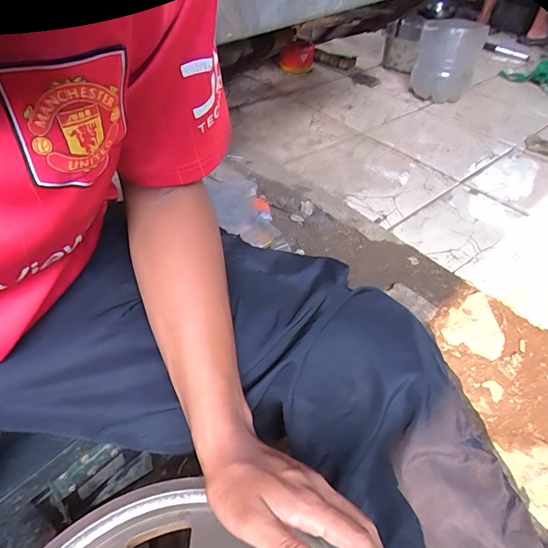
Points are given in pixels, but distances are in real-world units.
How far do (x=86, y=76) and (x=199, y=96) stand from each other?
3.64 inches

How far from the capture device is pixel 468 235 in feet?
3.547

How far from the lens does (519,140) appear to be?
1.344m

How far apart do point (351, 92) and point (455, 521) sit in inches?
61.87

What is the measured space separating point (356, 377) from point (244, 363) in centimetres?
11.8

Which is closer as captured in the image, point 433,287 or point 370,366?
point 370,366

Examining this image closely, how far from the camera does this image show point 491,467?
1.490 ft

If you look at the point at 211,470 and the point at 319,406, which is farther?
the point at 319,406

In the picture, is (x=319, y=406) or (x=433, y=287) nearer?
(x=319, y=406)

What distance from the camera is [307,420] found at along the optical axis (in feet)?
1.483

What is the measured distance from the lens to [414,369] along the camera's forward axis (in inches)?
16.64

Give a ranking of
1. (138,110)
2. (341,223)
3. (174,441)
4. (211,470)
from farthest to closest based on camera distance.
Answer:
(341,223), (174,441), (211,470), (138,110)

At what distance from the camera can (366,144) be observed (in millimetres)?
1379

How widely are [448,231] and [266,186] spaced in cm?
51.7

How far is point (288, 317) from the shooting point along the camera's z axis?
16.50 inches

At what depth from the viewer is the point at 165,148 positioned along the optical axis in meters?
0.318

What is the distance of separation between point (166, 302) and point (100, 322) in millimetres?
76

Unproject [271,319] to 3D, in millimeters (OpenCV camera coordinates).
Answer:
(-3, 46, 416)

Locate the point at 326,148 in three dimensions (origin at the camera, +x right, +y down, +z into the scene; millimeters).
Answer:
(172, -412, 1348)

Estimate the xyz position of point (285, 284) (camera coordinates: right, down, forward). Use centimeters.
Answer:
(1.3, 1.2, 44.8)

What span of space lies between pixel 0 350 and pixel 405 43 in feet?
6.193

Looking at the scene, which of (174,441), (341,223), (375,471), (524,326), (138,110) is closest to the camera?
(138,110)

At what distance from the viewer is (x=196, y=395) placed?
34.6 cm
